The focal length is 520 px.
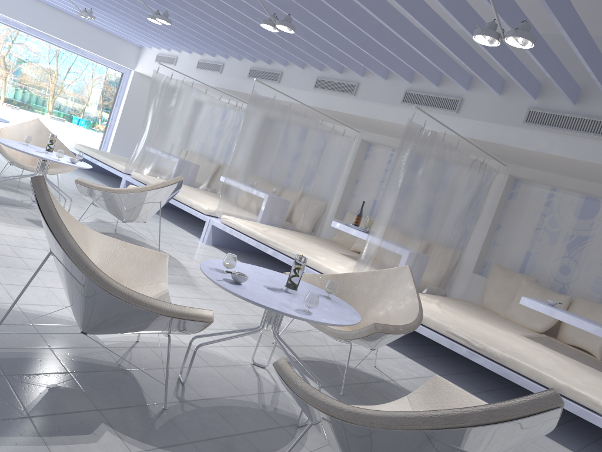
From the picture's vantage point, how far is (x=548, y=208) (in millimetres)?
5709

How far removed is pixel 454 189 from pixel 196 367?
3532mm

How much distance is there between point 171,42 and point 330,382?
23.3 ft

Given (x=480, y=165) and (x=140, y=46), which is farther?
(x=140, y=46)

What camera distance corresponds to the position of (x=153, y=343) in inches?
109

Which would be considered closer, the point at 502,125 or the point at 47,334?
the point at 47,334

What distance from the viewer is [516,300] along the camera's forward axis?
538cm

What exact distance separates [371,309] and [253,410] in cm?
131

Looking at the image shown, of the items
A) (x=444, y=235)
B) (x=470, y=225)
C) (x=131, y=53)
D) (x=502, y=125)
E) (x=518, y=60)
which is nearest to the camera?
(x=518, y=60)

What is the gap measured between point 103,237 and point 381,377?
2003mm

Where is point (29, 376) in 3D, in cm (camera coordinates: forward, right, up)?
(204, -106, -59)

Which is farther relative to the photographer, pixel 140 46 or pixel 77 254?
pixel 140 46

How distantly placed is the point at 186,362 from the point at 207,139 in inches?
239

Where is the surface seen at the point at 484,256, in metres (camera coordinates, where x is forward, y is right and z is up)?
(6.05, 2.12, -0.36)

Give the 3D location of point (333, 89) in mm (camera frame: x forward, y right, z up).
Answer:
(6472, 398, 1697)

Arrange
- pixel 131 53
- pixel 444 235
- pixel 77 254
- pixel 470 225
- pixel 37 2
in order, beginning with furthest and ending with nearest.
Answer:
1. pixel 131 53
2. pixel 37 2
3. pixel 470 225
4. pixel 444 235
5. pixel 77 254

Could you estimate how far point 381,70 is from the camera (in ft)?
19.2

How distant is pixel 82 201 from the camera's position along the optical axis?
20.0ft

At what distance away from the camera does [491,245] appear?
6.07 metres

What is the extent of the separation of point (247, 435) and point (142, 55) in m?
9.23

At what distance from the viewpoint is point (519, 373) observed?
3601 mm

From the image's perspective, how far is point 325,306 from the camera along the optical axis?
2522 mm

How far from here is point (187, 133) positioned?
8011 mm
